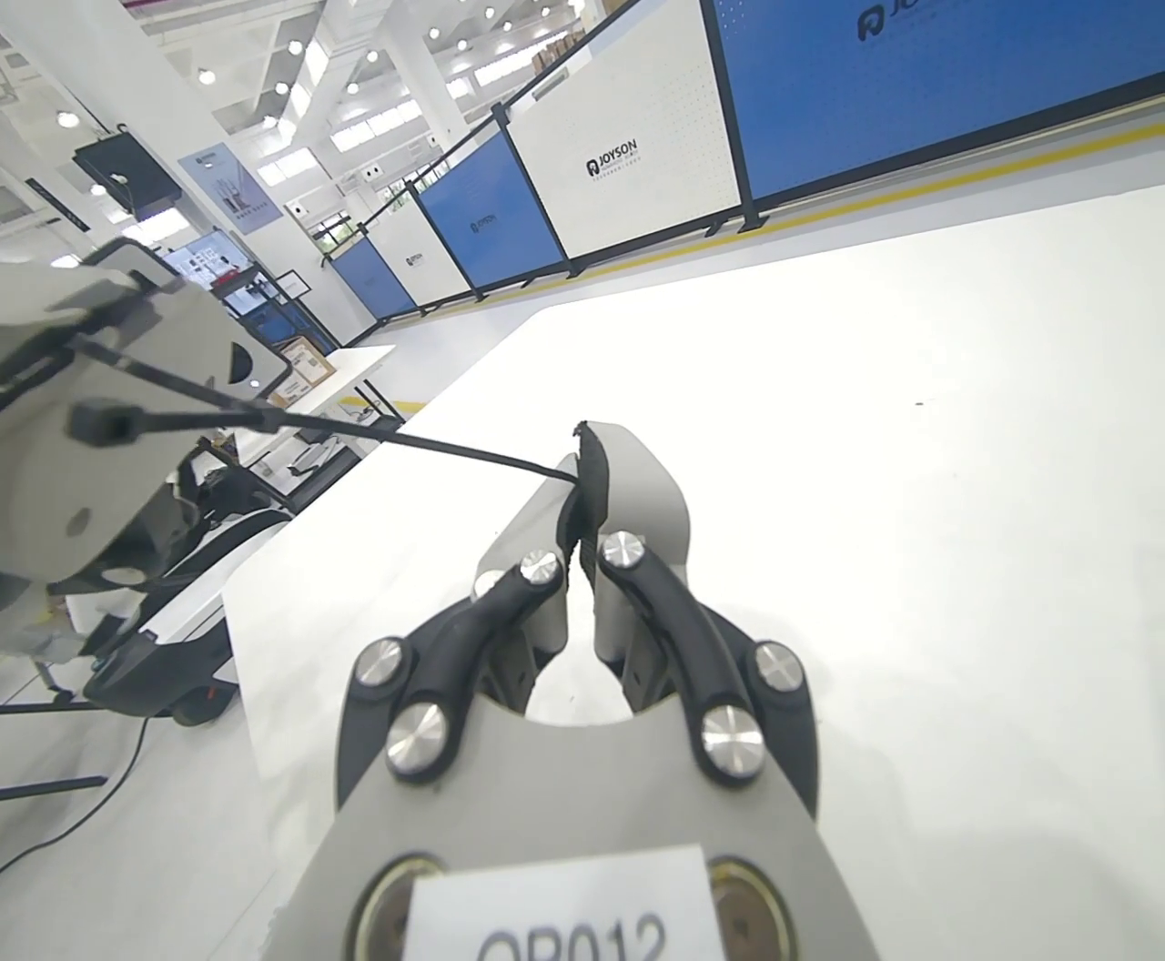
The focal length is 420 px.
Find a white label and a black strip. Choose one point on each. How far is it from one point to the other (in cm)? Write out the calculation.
White label: pixel (644, 905), depth ≈ 4.1 cm
Black strip: pixel (754, 218), depth ≈ 208.2 cm
Difference in the image plane ≈ 150.5 cm
Depth difference = 208.2 − 4.1 = 204.1 cm
Distance = √(difference in the image plane² + depth difference²) = √(150.5² + 204.1²) = 253.6 cm
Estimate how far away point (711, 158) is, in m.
2.008
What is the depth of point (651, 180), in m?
2.217
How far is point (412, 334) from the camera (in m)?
3.809
